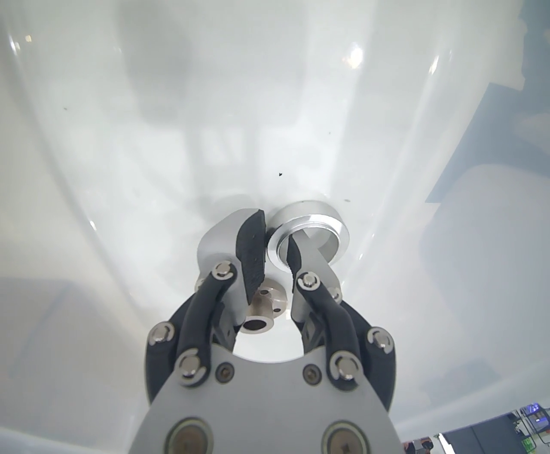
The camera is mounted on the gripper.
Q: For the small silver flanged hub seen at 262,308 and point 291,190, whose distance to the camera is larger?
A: The small silver flanged hub seen at 262,308
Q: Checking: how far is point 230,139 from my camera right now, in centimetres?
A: Approximately 9.3 centimeters
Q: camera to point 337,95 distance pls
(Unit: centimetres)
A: Approximately 8.5 centimeters
